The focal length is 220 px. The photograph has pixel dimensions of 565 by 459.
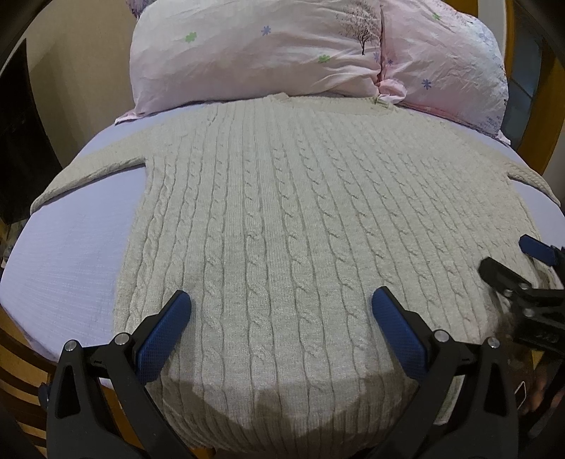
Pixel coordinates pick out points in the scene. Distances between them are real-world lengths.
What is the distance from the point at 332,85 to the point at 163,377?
405 millimetres

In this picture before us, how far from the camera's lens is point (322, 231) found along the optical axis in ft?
0.431

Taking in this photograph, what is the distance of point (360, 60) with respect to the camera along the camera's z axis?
0.272 metres

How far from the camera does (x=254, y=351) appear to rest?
8.9 centimetres

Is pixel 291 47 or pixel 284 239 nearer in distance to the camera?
pixel 284 239

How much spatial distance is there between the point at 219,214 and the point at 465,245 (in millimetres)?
181

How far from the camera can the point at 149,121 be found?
0.289 m

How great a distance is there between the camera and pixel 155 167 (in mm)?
184

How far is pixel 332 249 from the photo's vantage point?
0.404ft

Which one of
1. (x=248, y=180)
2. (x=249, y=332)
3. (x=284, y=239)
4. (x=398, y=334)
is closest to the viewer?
(x=398, y=334)

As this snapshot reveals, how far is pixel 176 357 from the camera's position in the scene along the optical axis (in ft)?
0.280

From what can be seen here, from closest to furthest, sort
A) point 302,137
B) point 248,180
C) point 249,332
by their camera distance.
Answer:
point 249,332
point 248,180
point 302,137

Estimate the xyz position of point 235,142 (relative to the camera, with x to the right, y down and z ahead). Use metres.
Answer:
(-0.046, -0.086, 0.204)

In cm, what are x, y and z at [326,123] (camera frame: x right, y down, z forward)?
(5.4, -12.3, 23.2)

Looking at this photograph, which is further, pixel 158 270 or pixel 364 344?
pixel 158 270

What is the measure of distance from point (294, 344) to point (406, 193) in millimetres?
140

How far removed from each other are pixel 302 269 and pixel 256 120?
199mm

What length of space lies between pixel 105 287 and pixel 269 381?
0.118 meters

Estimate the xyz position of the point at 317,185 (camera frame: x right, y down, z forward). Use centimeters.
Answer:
(2.7, -3.2, 15.9)

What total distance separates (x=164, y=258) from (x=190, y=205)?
46mm

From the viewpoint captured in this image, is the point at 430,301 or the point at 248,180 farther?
the point at 248,180

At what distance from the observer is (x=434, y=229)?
0.426ft

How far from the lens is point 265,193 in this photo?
0.504 feet
